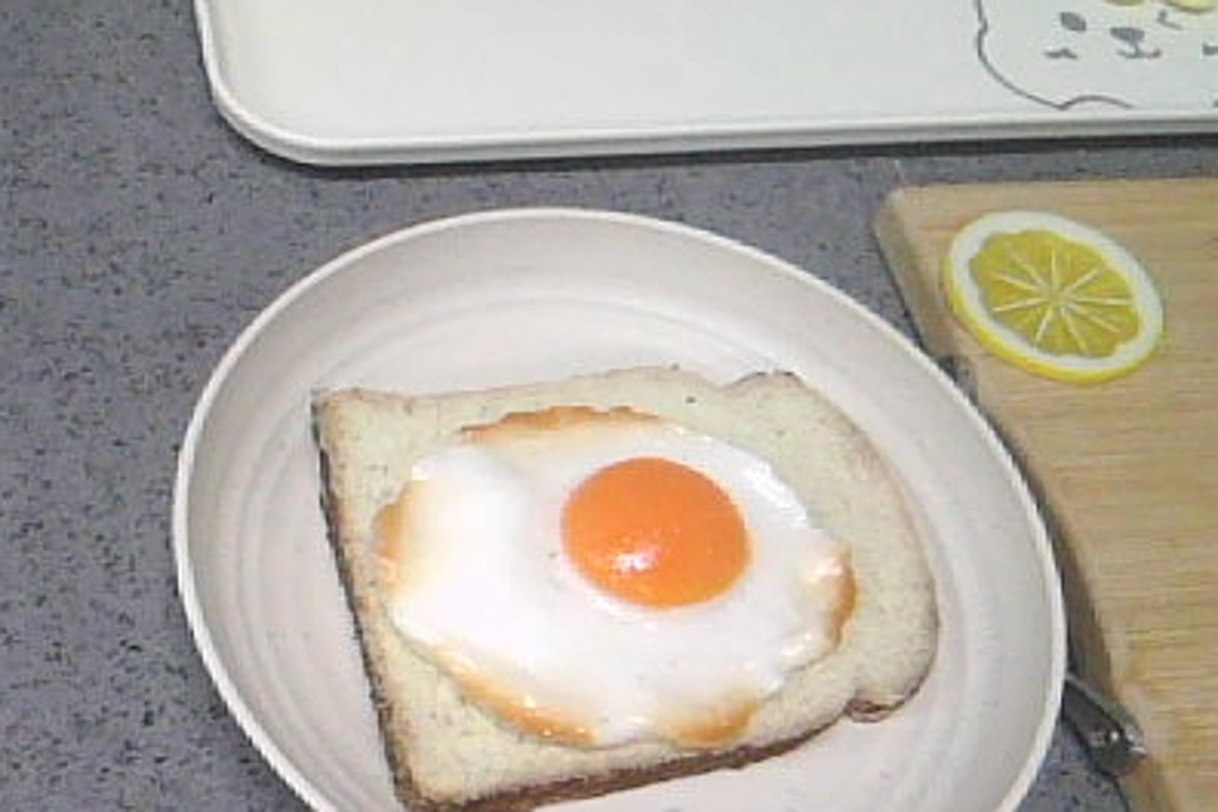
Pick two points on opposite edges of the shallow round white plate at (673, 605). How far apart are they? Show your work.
Physical span ≈ 19.4 cm
Opposite edges: (194, 414), (1040, 752)
Apparent span = √((1040 − 194)² + (752 − 414)²) = 911 px
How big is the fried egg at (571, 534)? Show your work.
Physical span ≈ 9.0 cm
Opposite edges: (466, 429), (753, 716)
Apparent span = √((753 − 466)² + (716 − 429)²) = 406 px
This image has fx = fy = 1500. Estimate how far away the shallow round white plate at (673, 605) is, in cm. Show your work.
Distance from the camera = focal length × physical span ÷ apparent span = 1500 × 19.4 ÷ 911 = 31.9 cm
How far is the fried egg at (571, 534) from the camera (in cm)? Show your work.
Distance from the camera = focal length × physical span ÷ apparent span = 1500 × 9.0 ÷ 406 = 33.3 cm
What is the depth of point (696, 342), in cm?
38.7
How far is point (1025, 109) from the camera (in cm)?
46.6
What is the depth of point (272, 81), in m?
0.44
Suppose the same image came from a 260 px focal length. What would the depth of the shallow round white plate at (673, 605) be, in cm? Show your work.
Distance from the camera = focal length × physical span ÷ apparent span = 260 × 19.4 ÷ 911 = 5.5 cm
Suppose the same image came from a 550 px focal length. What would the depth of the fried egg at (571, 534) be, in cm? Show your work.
Distance from the camera = focal length × physical span ÷ apparent span = 550 × 9.0 ÷ 406 = 12.2 cm
